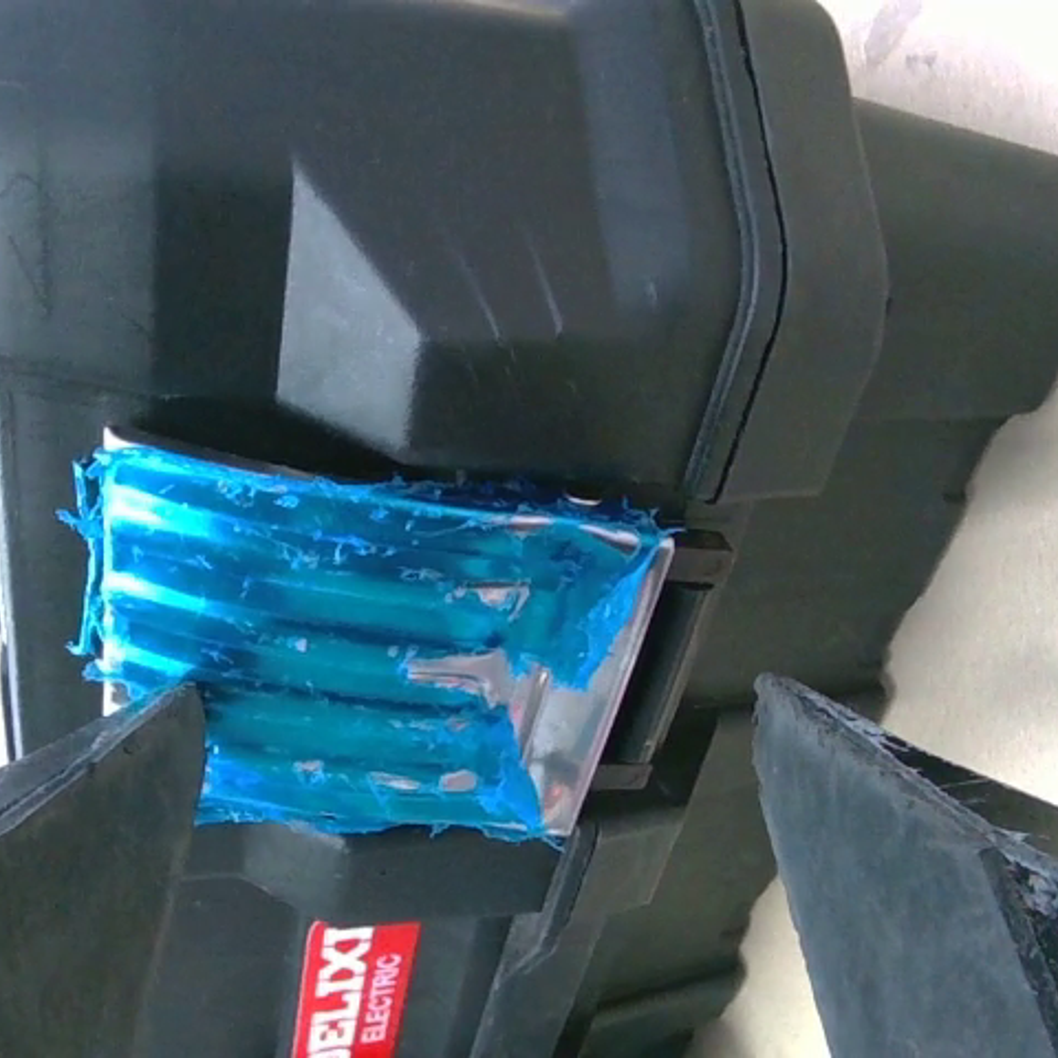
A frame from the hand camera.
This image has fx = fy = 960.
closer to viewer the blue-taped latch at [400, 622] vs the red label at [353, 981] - the blue-taped latch
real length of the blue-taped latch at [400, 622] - 8.2 cm
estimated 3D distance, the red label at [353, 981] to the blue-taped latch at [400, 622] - 12.1 cm
